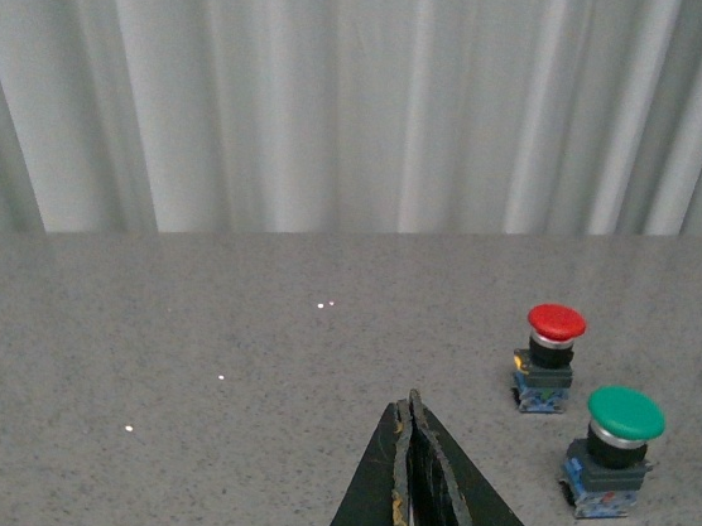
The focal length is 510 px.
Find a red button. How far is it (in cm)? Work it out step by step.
Pixel: (556, 323)
Edges: (529, 322), (585, 322)
Size in the image = 585 - 529 = 56 px
Real size ≈ 3.6 cm
Depth = focal length * real size / size in the image = 510 * 3.6 / 56 = 32.8 cm
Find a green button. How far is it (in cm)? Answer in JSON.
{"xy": [623, 411], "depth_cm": 26.3}
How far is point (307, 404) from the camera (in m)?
0.38
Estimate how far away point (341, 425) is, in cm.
35.8
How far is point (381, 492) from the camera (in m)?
0.07
